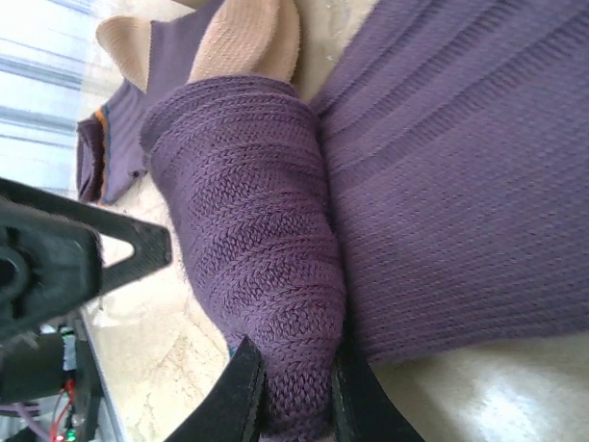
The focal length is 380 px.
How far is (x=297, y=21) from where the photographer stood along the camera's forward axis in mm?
127

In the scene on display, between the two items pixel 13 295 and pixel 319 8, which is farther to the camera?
pixel 319 8

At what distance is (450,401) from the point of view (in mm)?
82

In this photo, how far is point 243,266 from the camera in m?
0.079

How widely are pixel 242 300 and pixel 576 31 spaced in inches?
3.11

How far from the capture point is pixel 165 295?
220 millimetres

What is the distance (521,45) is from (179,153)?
7.5 centimetres

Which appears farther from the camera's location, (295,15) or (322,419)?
(295,15)

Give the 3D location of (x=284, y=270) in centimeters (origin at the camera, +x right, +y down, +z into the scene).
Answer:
(-0.2, 1.0, 7.8)

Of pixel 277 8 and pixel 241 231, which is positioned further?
pixel 277 8

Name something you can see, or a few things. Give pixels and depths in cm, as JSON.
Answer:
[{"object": "roll", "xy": [266, 266], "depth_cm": 7.8}]

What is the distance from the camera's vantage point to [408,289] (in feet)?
0.273

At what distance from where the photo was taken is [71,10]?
0.546 metres

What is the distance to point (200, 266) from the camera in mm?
85

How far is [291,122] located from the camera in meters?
0.095

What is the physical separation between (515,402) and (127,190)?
290mm

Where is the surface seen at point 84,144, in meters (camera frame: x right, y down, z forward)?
(-0.191, -0.069, 0.340)

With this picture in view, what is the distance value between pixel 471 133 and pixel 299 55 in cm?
7.6
